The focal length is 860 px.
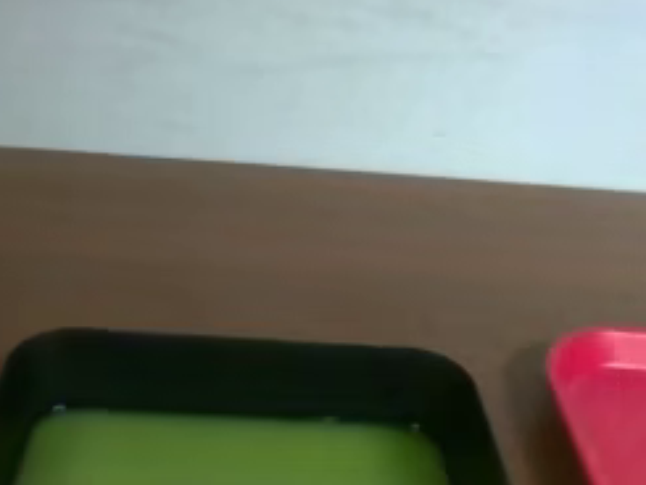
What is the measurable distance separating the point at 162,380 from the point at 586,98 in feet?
1.292

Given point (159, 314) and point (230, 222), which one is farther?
point (230, 222)

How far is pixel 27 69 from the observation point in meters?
0.573

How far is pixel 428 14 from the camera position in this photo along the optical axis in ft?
1.898

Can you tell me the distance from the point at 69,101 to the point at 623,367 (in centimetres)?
39.2

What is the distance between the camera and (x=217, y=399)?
1.197ft

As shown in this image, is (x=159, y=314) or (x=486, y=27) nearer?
(x=159, y=314)

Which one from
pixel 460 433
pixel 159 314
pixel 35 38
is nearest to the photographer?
pixel 460 433

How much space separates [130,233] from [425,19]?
0.242 m

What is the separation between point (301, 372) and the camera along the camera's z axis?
36.4 centimetres

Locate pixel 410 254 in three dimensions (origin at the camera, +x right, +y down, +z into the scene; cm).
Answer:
(5.2, 0.8, 52.8)

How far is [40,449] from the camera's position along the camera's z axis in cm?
33.5

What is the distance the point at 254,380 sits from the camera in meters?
0.363

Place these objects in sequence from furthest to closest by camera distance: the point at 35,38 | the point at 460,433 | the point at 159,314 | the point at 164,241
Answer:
the point at 35,38 → the point at 164,241 → the point at 159,314 → the point at 460,433

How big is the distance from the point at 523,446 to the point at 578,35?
0.324 metres

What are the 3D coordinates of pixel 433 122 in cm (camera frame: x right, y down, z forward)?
(7.7, -8.4, 61.5)

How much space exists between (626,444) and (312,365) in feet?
0.490

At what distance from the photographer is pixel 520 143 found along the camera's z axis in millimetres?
629

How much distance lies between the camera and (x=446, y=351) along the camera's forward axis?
0.440m

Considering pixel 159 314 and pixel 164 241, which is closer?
pixel 159 314

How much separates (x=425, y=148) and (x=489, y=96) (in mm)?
57

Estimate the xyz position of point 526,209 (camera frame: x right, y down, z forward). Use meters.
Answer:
(0.140, -0.022, 0.603)

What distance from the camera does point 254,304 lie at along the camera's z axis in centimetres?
45.5
